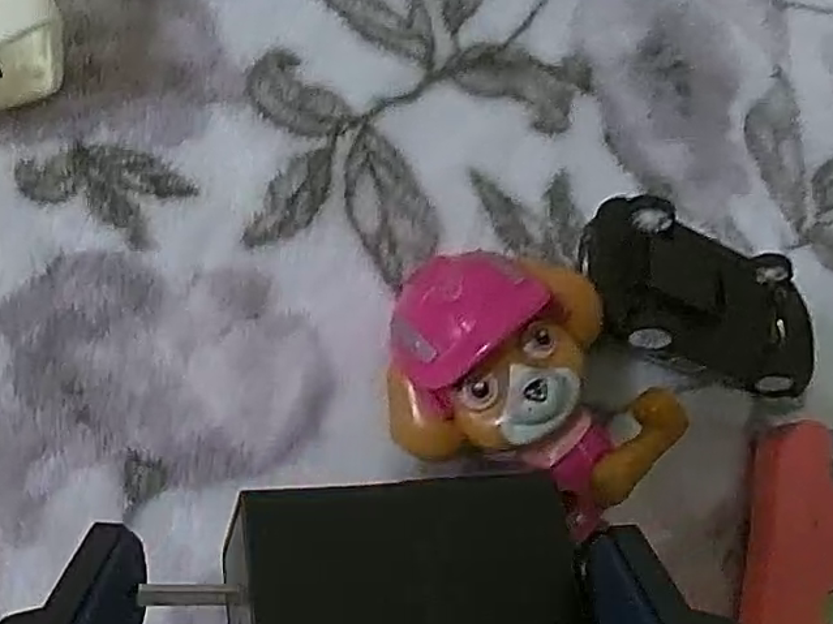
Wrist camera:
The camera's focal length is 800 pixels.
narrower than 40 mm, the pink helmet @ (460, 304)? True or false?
True.
